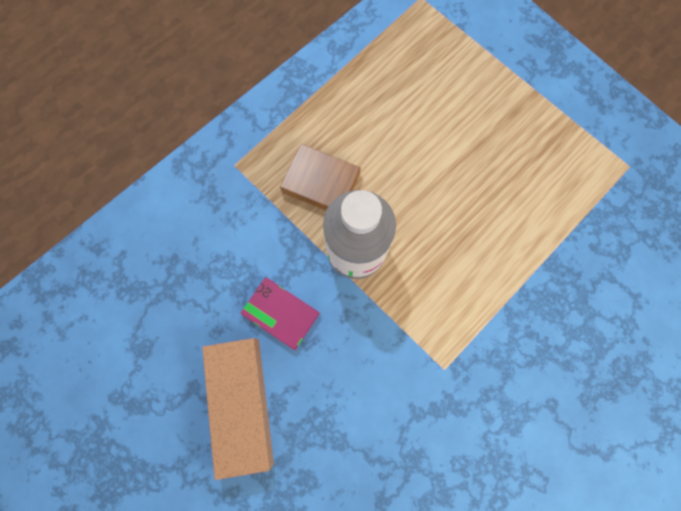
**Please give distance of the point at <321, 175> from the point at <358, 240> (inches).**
5.2

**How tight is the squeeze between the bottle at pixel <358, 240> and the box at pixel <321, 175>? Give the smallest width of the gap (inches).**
0.3

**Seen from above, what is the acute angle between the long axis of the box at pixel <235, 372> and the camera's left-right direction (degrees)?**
81

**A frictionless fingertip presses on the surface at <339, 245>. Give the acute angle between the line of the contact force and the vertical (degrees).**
58

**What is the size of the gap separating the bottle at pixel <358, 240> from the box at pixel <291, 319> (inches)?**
1.7

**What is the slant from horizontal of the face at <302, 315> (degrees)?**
0

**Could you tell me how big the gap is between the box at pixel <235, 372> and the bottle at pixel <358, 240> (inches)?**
3.9

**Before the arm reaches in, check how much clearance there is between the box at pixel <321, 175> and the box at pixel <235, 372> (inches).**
5.7

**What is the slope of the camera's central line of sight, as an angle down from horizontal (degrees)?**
77

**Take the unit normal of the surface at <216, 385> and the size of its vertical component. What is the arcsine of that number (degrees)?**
90

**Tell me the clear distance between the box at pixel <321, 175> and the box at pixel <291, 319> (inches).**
3.4

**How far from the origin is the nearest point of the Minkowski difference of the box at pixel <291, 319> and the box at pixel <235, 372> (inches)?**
0.4

